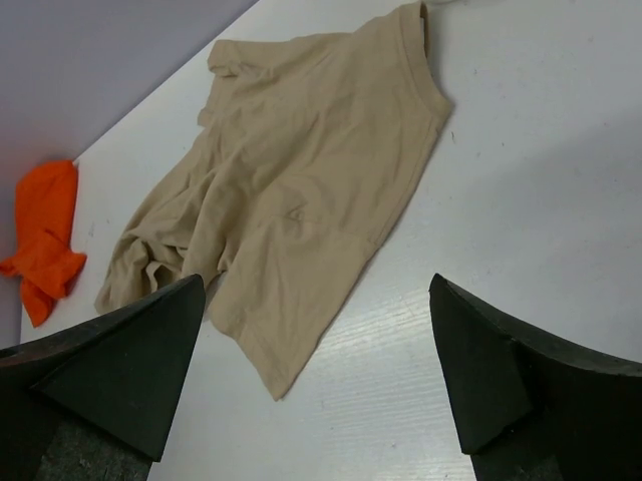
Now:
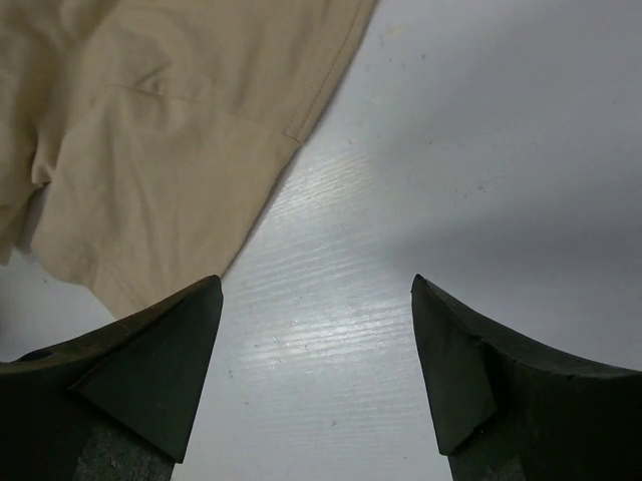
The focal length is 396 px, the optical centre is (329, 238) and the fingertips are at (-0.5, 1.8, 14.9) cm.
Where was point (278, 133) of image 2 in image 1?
[365, 240]
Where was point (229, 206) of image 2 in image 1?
[332, 285]
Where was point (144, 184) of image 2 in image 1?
[283, 271]
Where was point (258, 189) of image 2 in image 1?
[351, 274]
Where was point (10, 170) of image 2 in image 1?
[208, 261]
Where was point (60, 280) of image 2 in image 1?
[221, 332]
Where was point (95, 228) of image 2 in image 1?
[249, 299]
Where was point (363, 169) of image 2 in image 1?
[417, 264]
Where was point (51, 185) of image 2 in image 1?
[227, 272]
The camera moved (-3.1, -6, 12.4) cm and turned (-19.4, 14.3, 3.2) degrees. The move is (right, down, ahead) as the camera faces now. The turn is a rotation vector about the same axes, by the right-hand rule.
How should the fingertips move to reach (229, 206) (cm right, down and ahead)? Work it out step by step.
Match in image 1: (332, 285)
Lens distortion: small
Corrected for the turn = (332, 285) rotated by (19.4, -14.3, -3.2) degrees = (228, 151)
Disparity in y = 151 - 206 = -55 px
Pixels from centre = 151 - 238 = -87 px
Depth = (focal length × move down - pixels from centre × move ahead) / disparity = (396 × (-6) - (-87) × 12.4) / (-55) = (-2376 - (-1078.8)) / (-55) = -1297.2 / (-55) = 23.6 cm
Right of the camera = (x - centre x) × depth / focal length = (229 - 329) × 23.6 / 396 = -6.0 cm
Down from the camera = (y - centre y) × depth / focal length = (206 - 238) × 23.6 / 396 = -1.9 cm
From the fingertips = (right, down, depth) - fingertips = (-6.0, -1.9, 23.6) - (-0.5, 1.8, 14.9) = (-5.5, -3.7, 8.7) cm
Between the fingers? no
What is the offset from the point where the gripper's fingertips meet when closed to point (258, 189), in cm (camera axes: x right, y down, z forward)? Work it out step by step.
Match in image 1: (351, 274)
Lens distortion: small
Corrected for the turn = (351, 274) rotated by (19.4, -14.3, -3.2) degrees = (248, 138)
Disparity in y = 138 - 189 = -51 px
Pixels from centre = 138 - 238 = -100 px
Depth = (focal length × move down - pixels from centre × move ahead) / disparity = (396 × (-6) - (-100) × 12.4) / (-51) = (-2376 - (-1240)) / (-51) = -1136 / (-51) = 22.3 cm
Right of the camera = (x - centre x) × depth / focal length = (258 - 329) × 22.3 / 396 = -4.0 cm
Down from the camera = (y - centre y) × depth / focal length = (189 - 238) × 22.3 / 396 = -2.8 cm
From the fingertips = (right, down, depth) - fingertips = (-4.0, -2.8, 22.3) - (-0.5, 1.8, 14.9) = (-3.5, -4.6, 7.4) cm
Between the fingers? no
